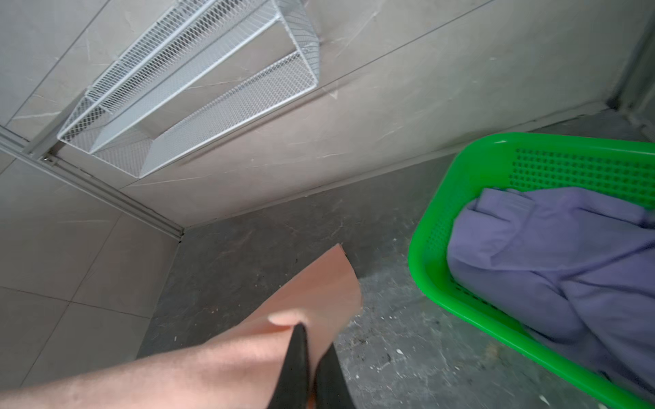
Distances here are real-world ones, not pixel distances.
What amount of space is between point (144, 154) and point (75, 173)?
342 mm

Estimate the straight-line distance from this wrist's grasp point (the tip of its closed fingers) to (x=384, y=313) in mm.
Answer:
342

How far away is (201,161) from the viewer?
0.596 m

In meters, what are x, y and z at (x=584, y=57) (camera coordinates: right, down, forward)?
(0.419, -0.215, 0.357)

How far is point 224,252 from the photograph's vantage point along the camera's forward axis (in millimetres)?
671

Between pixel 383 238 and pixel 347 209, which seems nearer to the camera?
pixel 383 238

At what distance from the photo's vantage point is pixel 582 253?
29.5cm

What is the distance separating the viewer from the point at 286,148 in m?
0.541

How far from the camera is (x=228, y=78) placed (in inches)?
16.59

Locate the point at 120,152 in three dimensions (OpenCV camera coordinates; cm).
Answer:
(-38.4, -9.9, 45.8)

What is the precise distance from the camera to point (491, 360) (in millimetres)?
302

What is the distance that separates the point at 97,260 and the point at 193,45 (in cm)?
66.6

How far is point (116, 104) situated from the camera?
441 mm

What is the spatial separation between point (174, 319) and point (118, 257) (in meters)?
0.278

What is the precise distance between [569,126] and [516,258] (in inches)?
10.32

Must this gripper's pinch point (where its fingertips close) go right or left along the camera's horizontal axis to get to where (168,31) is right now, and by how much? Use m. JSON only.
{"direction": "left", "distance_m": 0.220}

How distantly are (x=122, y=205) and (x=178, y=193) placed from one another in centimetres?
20.1

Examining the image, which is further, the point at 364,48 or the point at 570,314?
the point at 364,48

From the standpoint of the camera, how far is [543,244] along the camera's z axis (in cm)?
32.1

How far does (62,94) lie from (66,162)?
25.7cm

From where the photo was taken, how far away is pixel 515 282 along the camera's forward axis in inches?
12.34

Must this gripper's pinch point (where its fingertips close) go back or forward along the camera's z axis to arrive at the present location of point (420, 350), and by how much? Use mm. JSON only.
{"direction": "forward", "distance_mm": 249}

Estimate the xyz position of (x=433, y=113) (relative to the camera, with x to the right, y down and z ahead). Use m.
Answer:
(0.232, -0.168, 0.446)

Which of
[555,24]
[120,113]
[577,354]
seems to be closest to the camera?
[577,354]

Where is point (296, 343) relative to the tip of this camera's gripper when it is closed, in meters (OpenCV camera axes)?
(-0.005, -0.005, -0.013)

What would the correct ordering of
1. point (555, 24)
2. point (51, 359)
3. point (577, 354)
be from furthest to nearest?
point (51, 359), point (555, 24), point (577, 354)

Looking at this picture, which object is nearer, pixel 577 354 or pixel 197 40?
pixel 577 354
